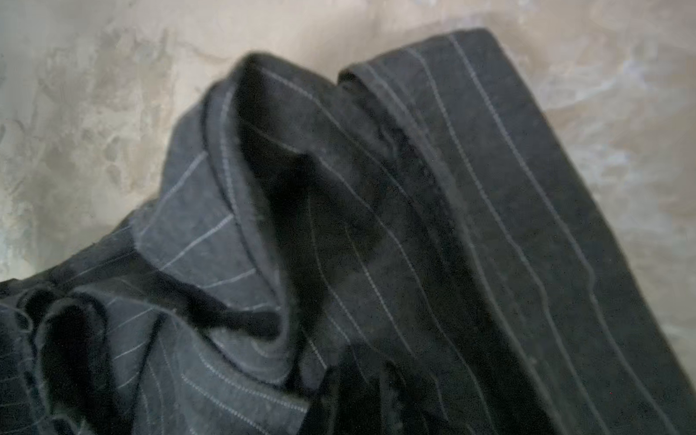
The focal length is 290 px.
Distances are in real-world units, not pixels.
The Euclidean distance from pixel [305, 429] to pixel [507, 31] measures 12 centimeters.
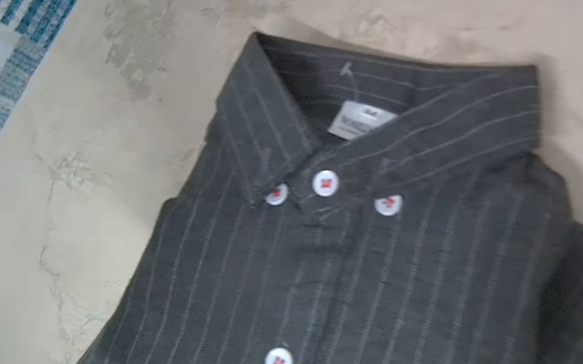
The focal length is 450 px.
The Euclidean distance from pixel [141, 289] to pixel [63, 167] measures 21 centimeters.
